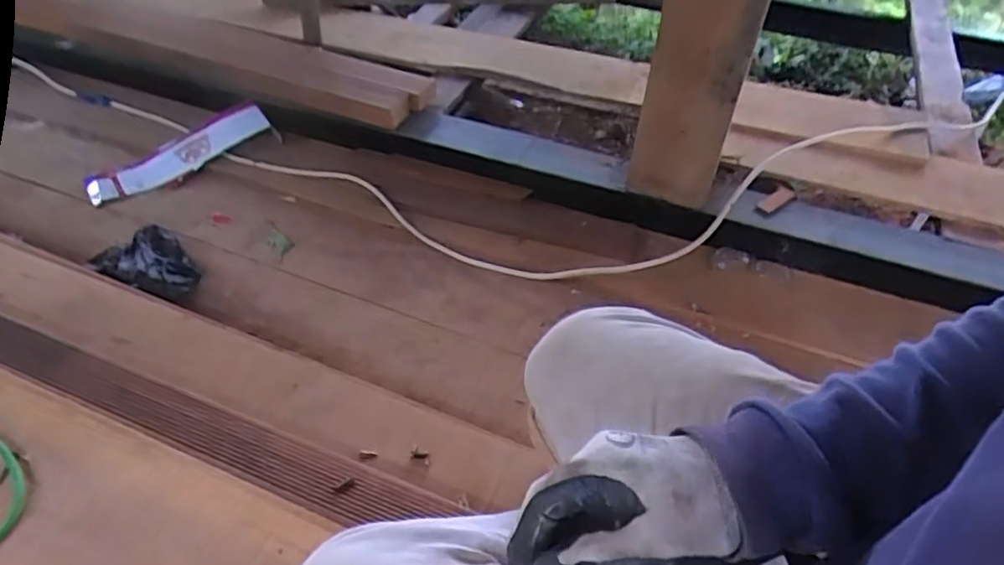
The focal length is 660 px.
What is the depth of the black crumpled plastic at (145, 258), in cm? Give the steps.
Edge pixels: (99, 252), (194, 292)
Real size ≈ 16.8 cm
Apparent size = √((194 − 99)² + (292 − 252)²) = 103 px
Distance from the camera = focal length × real size / apparent size = 660 × 16.8 / 103 = 107.7 cm
